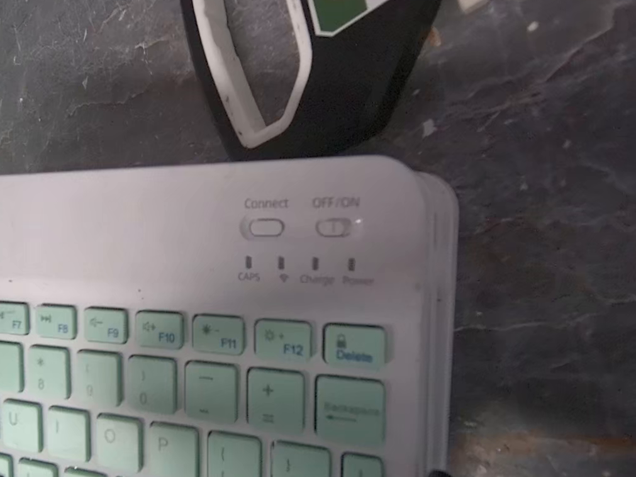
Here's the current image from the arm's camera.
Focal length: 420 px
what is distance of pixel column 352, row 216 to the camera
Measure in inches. 3.9 inches.
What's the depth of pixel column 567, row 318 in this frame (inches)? 5.1 inches.
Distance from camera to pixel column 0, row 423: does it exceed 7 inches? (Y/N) N.
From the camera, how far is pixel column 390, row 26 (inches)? 5.4 inches.
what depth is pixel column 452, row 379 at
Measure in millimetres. 141 millimetres.
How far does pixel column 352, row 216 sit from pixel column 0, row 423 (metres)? 0.119 metres.
